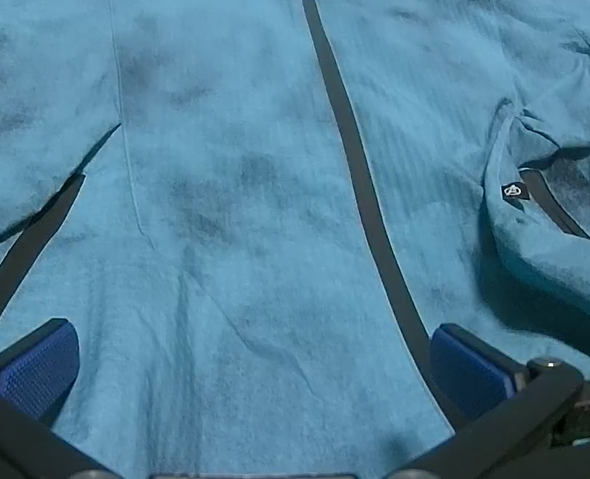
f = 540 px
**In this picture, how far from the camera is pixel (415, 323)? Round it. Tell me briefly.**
I'd estimate 27 cm.

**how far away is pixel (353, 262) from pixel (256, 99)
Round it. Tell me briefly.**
About 14 cm, straight-line.

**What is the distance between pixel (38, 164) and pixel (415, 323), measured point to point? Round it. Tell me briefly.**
Estimated: 24 cm.

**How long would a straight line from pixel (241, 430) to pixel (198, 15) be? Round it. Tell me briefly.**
Just about 33 cm.

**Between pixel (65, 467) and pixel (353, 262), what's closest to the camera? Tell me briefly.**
Pixel (65, 467), by the look of it.

